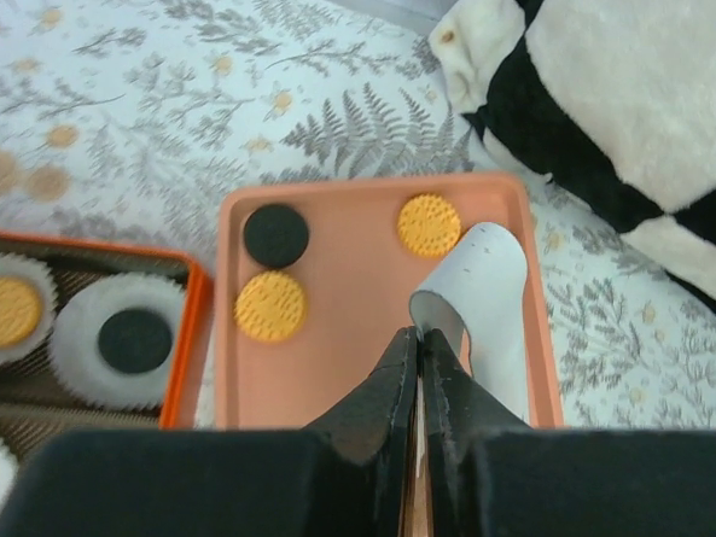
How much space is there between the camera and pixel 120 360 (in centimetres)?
36.9

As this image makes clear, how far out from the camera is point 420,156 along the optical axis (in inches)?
17.01

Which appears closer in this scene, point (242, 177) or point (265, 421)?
point (265, 421)

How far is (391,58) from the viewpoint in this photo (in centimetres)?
45.5

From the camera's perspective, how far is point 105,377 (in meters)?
0.368

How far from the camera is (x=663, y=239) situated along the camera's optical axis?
31.9 cm

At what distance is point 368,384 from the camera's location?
0.103 metres

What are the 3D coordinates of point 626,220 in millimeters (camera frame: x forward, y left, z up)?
(330, -180, 33)

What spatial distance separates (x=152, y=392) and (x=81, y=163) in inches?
7.32

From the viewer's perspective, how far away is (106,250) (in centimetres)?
35.6

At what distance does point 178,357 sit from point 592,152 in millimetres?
282

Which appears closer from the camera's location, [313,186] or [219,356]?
[219,356]

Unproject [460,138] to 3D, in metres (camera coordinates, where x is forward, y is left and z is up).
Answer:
(0.438, -0.088, 0.111)

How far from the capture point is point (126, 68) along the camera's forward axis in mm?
442

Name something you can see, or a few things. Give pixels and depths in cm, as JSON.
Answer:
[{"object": "orange box", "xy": [193, 344], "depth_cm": 34.1}]

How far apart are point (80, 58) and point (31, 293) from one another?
0.195 metres

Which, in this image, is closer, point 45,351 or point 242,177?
point 45,351

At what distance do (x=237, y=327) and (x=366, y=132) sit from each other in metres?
0.189
